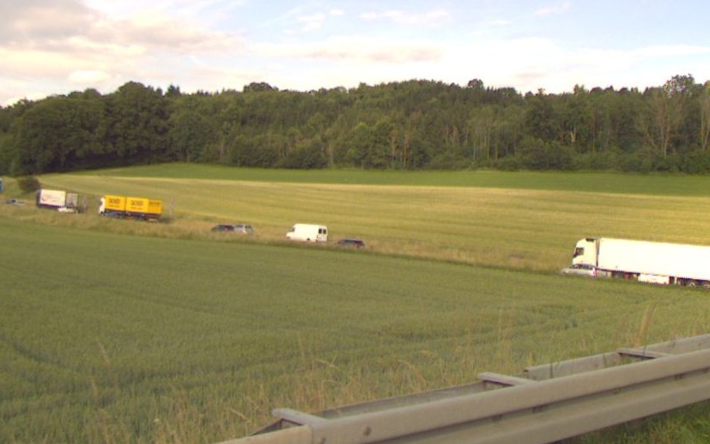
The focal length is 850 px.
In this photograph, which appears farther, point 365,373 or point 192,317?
point 192,317

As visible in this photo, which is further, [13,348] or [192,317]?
[192,317]

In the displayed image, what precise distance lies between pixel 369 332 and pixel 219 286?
19258mm

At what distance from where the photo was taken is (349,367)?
3055cm

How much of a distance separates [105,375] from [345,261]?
52.4 metres

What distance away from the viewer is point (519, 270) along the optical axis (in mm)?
78294

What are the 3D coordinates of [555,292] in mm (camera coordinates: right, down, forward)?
(14328, 4881, 61613)

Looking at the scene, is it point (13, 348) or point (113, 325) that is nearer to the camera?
point (13, 348)

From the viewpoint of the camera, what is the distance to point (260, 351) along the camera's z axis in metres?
32.5

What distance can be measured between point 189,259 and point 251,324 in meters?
34.2

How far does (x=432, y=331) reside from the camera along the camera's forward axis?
40.4 meters

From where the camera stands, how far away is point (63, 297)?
4585cm

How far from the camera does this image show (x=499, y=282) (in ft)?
217

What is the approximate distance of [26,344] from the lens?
31.8 meters

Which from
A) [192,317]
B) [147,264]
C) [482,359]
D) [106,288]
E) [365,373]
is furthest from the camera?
[147,264]

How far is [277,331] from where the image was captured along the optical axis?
38594 millimetres

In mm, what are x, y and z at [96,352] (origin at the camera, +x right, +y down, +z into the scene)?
(-9453, 4593, 30957)

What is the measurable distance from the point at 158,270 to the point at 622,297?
33731mm

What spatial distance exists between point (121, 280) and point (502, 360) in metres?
30.1

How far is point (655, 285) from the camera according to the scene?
2755 inches

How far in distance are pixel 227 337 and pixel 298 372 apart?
646cm

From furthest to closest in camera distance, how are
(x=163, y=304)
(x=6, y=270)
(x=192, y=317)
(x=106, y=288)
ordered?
(x=6, y=270)
(x=106, y=288)
(x=163, y=304)
(x=192, y=317)

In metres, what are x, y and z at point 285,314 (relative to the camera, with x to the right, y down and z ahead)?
(-3.68, 4.71, 45.07)
